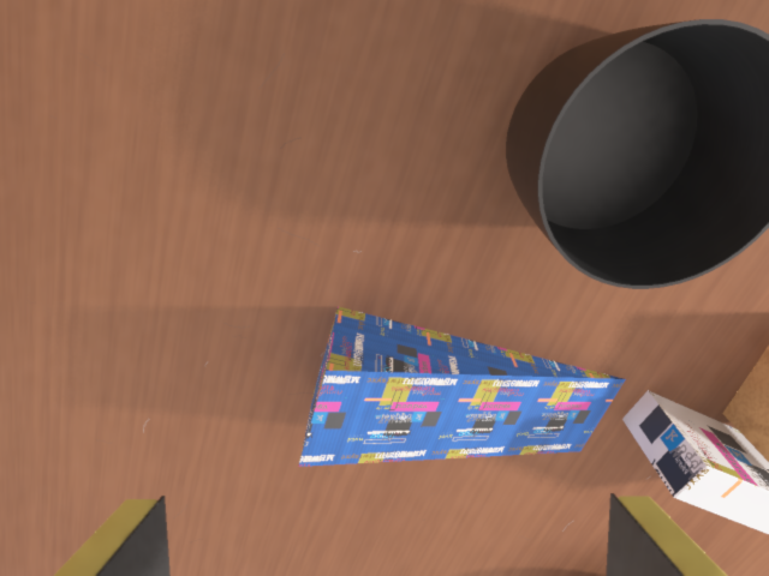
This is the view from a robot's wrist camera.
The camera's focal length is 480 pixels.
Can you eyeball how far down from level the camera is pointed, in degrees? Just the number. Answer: 64
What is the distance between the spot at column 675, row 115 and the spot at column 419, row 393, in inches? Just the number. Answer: 7
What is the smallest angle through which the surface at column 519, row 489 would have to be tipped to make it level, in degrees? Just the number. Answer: 0
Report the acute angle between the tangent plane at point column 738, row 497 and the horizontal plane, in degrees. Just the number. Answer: 0
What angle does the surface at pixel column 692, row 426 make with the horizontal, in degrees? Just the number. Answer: 90
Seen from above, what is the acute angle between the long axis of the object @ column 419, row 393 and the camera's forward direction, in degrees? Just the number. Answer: 74
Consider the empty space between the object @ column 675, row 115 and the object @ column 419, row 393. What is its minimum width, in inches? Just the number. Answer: 3
